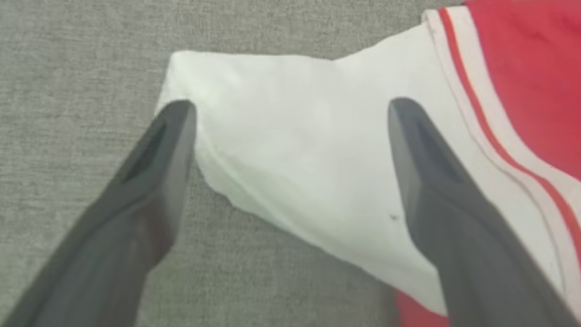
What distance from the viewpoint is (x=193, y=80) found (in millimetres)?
149

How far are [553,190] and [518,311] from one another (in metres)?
0.103

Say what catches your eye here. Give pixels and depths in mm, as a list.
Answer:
- white sleeve (294, 166): 148 mm

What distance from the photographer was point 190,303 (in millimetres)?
156

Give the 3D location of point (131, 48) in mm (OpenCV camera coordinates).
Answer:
(-56, -41, 170)

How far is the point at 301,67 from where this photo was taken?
0.164 m

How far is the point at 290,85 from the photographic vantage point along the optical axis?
0.516 feet

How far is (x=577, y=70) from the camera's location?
6.91 inches

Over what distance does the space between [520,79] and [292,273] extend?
0.109 meters

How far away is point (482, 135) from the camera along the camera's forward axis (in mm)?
168

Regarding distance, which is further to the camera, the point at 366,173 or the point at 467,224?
the point at 366,173

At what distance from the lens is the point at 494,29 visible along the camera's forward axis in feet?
0.584

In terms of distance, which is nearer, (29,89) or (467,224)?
(467,224)

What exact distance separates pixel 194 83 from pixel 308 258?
0.066m

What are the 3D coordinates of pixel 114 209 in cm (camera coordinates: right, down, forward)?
(-2.7, 0.7, 7.9)

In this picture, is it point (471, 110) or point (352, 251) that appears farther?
point (471, 110)

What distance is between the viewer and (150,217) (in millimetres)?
82

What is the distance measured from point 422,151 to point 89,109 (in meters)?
0.120
